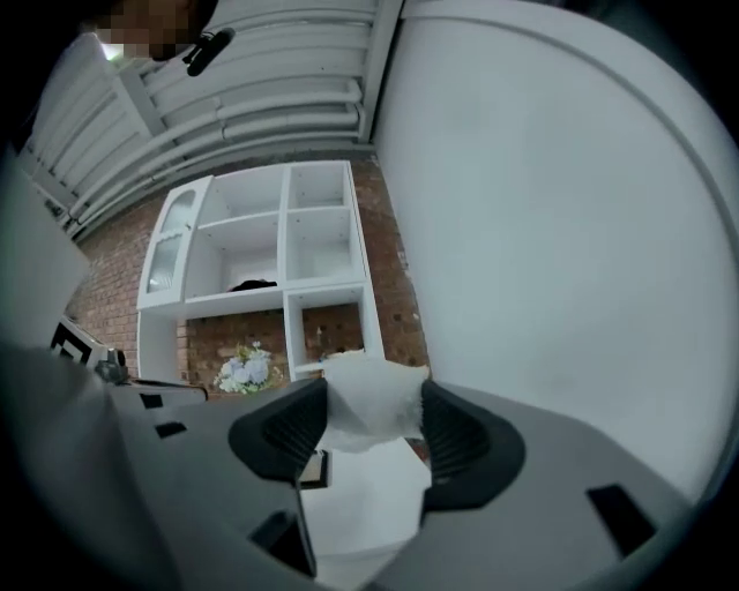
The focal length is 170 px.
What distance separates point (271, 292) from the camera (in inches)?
20.74

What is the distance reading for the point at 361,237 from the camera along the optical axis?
622 millimetres

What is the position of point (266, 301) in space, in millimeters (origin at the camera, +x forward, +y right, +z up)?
(606, -408, -29)

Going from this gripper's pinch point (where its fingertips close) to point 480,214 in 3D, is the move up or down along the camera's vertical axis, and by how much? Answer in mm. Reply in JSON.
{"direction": "up", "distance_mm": 286}

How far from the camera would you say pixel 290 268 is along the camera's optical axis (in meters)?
0.599

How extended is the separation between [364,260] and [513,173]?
50.0 cm

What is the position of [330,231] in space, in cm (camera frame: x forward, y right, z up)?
(76.4, -19.4, 29.0)

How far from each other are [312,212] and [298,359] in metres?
0.550

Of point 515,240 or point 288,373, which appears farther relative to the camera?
point 288,373

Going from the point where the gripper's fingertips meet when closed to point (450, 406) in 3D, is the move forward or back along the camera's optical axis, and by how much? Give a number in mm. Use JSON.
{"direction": "back", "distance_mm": 43}

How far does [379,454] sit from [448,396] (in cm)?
46.2

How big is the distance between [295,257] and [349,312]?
35.0cm

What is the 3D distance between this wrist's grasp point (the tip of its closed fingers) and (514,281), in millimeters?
450

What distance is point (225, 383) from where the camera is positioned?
35.4cm

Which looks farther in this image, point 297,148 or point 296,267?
point 297,148

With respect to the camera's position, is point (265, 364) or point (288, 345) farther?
point (288, 345)

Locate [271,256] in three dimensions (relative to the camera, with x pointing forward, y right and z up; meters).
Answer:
(0.773, -0.493, 0.184)

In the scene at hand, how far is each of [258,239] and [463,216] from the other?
33.35 inches

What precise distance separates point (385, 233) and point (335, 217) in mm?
382

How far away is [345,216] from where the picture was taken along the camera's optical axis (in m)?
0.691

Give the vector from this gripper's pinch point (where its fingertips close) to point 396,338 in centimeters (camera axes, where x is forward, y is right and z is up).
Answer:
(73.4, 12.3, -16.7)

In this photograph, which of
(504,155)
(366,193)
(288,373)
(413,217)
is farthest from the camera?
(366,193)

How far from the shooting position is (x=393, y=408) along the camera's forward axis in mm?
90

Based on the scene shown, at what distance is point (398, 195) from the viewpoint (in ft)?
3.070

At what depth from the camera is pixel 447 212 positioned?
22.69 inches

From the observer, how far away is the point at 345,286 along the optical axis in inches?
22.22

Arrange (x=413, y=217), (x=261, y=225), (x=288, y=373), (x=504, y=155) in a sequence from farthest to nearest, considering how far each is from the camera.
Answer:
(x=413, y=217) > (x=288, y=373) > (x=261, y=225) > (x=504, y=155)
